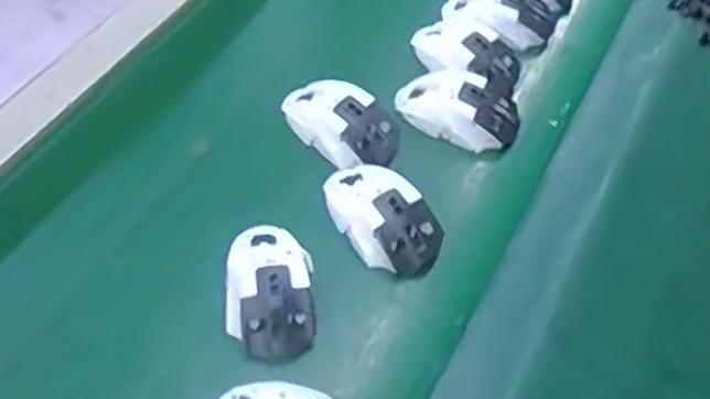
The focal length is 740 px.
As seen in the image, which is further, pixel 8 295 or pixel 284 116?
pixel 284 116

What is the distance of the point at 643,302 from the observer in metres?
0.582

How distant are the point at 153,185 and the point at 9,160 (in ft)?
0.454

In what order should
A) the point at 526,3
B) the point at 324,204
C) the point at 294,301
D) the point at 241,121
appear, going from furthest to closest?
the point at 526,3 → the point at 241,121 → the point at 324,204 → the point at 294,301

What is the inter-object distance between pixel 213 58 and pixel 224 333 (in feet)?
1.046

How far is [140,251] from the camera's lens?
0.592m

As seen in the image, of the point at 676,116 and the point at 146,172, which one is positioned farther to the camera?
the point at 676,116

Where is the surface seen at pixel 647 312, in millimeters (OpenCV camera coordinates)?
(228, 88, 578)

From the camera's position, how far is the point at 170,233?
0.605 meters

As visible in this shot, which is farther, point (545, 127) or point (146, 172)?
point (545, 127)

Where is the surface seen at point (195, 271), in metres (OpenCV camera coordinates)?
(-0.124, 0.056, 0.580)

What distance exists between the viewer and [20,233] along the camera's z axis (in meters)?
0.603

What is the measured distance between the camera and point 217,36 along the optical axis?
0.772 m

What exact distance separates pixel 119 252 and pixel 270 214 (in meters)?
0.125

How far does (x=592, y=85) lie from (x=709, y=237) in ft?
0.656

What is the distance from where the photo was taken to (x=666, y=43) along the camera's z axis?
78.2 cm

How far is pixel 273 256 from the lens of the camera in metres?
0.582

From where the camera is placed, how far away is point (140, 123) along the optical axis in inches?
26.85

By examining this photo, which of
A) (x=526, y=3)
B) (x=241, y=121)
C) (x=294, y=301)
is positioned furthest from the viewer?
(x=526, y=3)

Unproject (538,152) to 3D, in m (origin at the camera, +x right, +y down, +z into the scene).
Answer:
(0.170, -0.043, 0.688)

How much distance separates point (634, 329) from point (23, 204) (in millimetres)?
500

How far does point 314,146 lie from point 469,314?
0.683 ft

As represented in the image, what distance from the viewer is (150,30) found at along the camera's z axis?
75.5 cm
